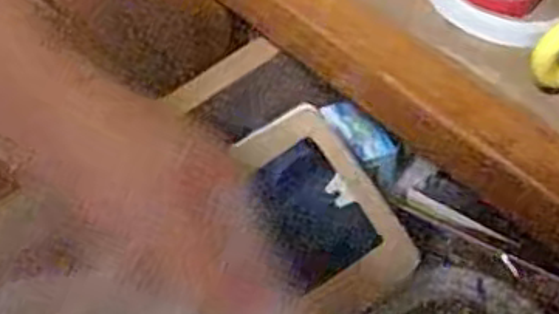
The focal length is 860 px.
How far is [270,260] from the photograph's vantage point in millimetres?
481

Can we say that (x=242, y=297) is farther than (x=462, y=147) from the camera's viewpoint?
Yes

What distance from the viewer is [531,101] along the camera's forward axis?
15.93 inches

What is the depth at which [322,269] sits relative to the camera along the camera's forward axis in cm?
48.1

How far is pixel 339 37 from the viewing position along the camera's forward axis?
1.427 feet

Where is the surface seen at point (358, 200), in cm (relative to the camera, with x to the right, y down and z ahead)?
(4.4, 2.4, 47.6)

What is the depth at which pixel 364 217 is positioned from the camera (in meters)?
0.478

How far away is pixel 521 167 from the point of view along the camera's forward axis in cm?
38.6

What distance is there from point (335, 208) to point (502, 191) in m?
0.109

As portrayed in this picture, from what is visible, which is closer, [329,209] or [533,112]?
[533,112]

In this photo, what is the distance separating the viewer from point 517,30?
1.391 feet

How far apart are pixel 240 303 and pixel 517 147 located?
179 millimetres

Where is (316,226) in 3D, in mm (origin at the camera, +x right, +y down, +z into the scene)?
(21, 39, 477)

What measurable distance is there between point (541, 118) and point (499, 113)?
20 millimetres

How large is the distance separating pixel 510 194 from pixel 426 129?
0.163 ft

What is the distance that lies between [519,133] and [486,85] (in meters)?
0.032

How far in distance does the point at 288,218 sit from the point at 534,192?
144 millimetres

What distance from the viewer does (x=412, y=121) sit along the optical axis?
16.38 inches

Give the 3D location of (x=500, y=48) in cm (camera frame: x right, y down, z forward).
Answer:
(10.9, -5.3, 42.4)

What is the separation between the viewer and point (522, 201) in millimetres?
391

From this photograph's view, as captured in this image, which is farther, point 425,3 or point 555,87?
point 425,3
